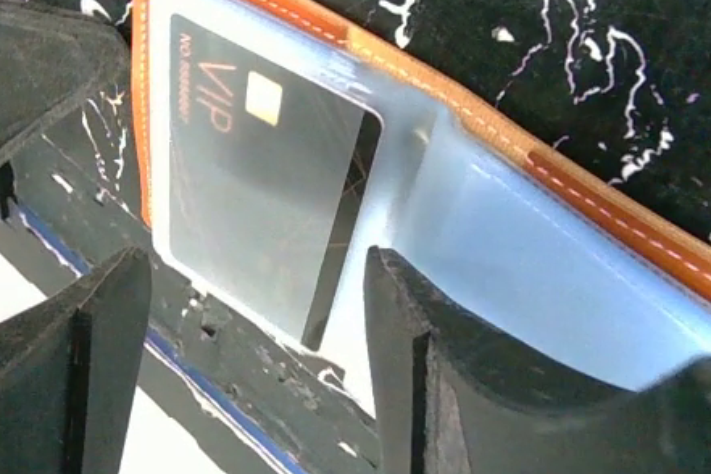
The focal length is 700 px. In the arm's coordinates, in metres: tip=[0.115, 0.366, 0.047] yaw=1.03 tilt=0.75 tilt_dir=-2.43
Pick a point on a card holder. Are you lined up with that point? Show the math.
Card holder: at (566, 265)
Where the gripper would land, going straight down: (310, 217)
Error right in the picture ≈ 0.056 m
Error up in the picture ≈ 0.018 m (as if seen from straight overhead; perspective puts the point's pixel below the landing spot)
Picture right, in the arm's axes = (cos(yaw), sin(yaw)) = (cos(1.03), sin(1.03)) = (0.515, 0.857)
Picture up, in the arm's axes = (-sin(yaw), cos(yaw)) = (-0.857, 0.515)
Move = error right × picture right + error up × picture up = 0.056 × (0.515, 0.857) + 0.018 × (-0.857, 0.515) = (0.013, 0.057) m
Goal = tip + move = (0.115, 0.366) + (0.013, 0.057) = (0.128, 0.423) m
Length of the move = √(0.013² + 0.057²) = 0.058 m
Lined up (within 0.02 m)? 0.058 ≥ 0.02, so no
